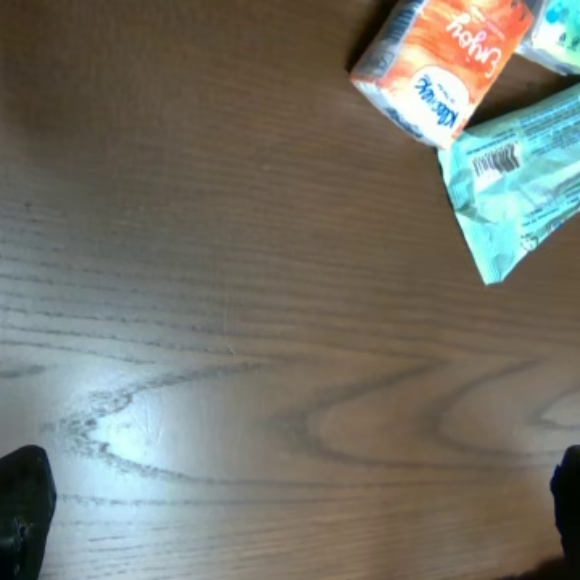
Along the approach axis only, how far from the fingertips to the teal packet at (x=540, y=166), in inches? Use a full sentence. For the fingertips to be even with the teal packet at (x=540, y=166), the arm must advance 7.5 in.
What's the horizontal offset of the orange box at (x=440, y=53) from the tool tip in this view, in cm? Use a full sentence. To line the gripper up with the orange box at (x=440, y=53), it needs to move 6.0 cm to the right.
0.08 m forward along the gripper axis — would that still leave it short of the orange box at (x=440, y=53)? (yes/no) yes
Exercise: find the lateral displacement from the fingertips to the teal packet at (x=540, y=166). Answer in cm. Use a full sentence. The lateral shift required before the jaws line up with the teal packet at (x=540, y=166) is 12.1 cm to the right.
